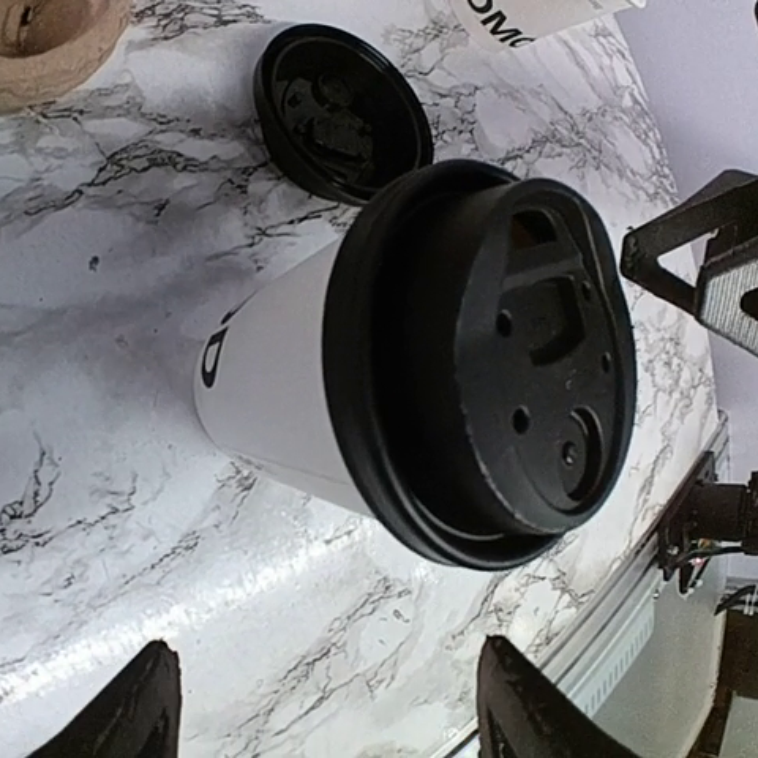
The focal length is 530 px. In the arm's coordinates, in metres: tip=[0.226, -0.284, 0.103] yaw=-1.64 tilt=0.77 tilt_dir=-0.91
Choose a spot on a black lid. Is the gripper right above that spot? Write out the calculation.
Black lid: pixel (341, 119)
Spot straight below the gripper: (164, 558)
Gap right in the image ≈ 0.078 m
Gap up in the image ≈ 0.182 m
Image right, in the arm's axes = (cos(yaw), sin(yaw)) = (cos(-1.64), sin(-1.64)) = (-0.069, -0.998)
Image up, in the arm's axes = (-sin(yaw), cos(yaw)) = (0.998, -0.069)
Move = gap right × image right + gap up × image up = 0.078 × (-0.069, -0.998) + 0.182 × (0.998, -0.069) = (0.176, -0.090) m
New position = tip + move = (0.226, -0.284) + (0.176, -0.090) = (0.402, -0.374) m
Length of the move = √(0.176² + (-0.090)²) = 0.198 m
Lined up (within 0.02 m)? 0.198 ≥ 0.02, so no
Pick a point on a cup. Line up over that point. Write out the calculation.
Cup: pixel (430, 378)
Spot straight below the gripper: (164, 558)
Gap right in the image ≈ 0.006 m
Gap up in the image ≈ 0.054 m
Image right, in the arm's axes = (cos(yaw), sin(yaw)) = (cos(-1.64), sin(-1.64)) = (-0.069, -0.998)
Image up, in the arm's axes = (-sin(yaw), cos(yaw)) = (0.998, -0.069)
Move = gap right × image right + gap up × image up = 0.006 × (-0.069, -0.998) + 0.054 × (0.998, -0.069) = (0.053, -0.010) m
New position = tip + move = (0.226, -0.284) + (0.053, -0.010) = (0.279, -0.294) m
Length of the move = √(0.053² + (-0.010)²) = 0.054 m
Already lined up (within 0.02 m)? 0.054 ≥ 0.02, so no
